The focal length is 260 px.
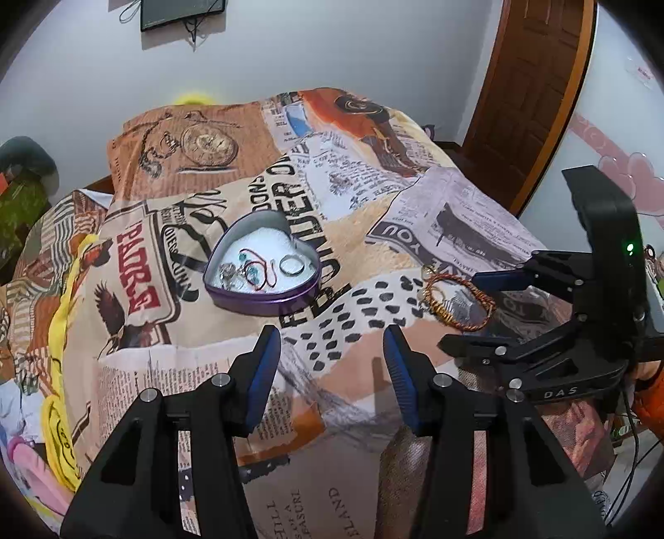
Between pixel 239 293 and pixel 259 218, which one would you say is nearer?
pixel 239 293

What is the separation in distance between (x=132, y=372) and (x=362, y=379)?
0.602ft

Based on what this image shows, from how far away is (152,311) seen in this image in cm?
18.9

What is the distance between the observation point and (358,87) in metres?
1.26

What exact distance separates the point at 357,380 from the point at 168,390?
0.463ft

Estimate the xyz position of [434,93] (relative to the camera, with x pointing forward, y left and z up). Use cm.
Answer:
(146.4, -76.1, 128.9)

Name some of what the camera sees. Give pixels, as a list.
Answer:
- brown wooden door (535,83)

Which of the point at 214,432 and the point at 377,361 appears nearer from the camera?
the point at 214,432

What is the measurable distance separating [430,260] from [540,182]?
119.9 cm

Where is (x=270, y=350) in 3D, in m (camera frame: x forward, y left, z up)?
(0.104, 0.027, -0.036)

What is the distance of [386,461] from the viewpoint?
0.11 m

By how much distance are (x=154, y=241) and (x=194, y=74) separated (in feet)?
3.90

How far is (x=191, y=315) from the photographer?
0.20 meters

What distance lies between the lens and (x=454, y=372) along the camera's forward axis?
0.15 meters

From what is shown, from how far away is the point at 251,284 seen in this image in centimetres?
20.3

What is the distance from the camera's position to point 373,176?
32.1 centimetres

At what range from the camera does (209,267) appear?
0.20m

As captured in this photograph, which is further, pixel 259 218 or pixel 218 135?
pixel 218 135
